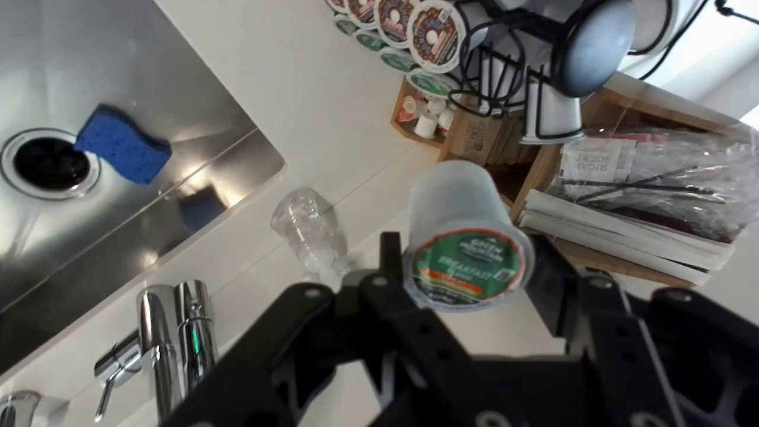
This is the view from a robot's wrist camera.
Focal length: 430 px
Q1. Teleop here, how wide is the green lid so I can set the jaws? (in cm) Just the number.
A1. 3.9

